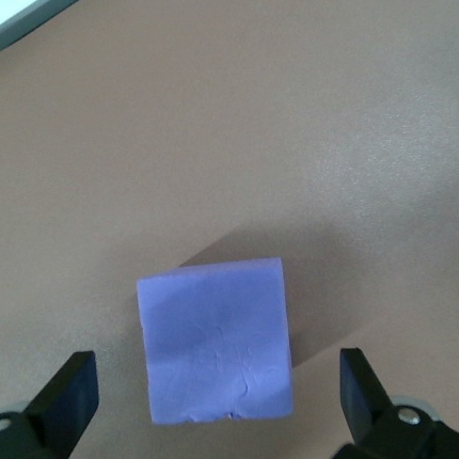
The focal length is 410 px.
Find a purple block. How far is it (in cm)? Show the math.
Pixel: (212, 319)
Edge pixels: (146, 349), (287, 336)
Size in pixels = √((287 − 146)² + (349 − 336)²) = 142 px
Real size ≈ 5.9 cm
Distance = focal length × real size / size in pixels = 410 × 5.9 / 142 = 17.0 cm
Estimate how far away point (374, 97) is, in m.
0.227
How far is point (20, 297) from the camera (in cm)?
24.1
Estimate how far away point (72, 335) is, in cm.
23.6
